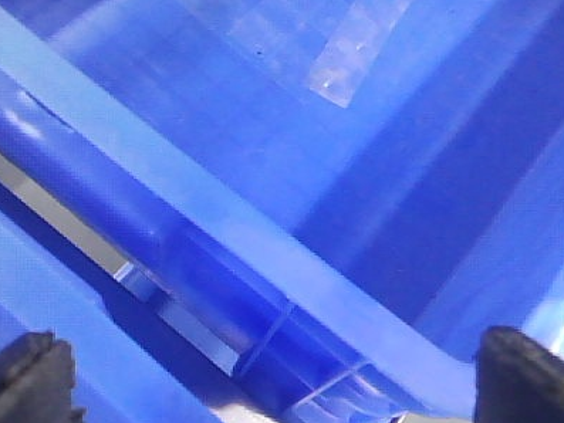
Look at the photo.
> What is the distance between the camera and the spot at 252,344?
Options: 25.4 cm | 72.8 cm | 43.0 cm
25.4 cm
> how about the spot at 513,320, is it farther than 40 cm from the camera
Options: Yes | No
No
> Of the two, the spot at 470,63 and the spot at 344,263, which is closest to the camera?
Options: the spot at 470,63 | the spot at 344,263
the spot at 344,263
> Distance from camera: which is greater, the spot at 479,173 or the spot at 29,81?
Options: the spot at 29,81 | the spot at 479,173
the spot at 479,173
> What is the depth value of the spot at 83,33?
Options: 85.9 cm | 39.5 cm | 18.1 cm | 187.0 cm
39.5 cm
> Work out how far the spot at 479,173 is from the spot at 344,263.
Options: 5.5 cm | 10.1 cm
10.1 cm
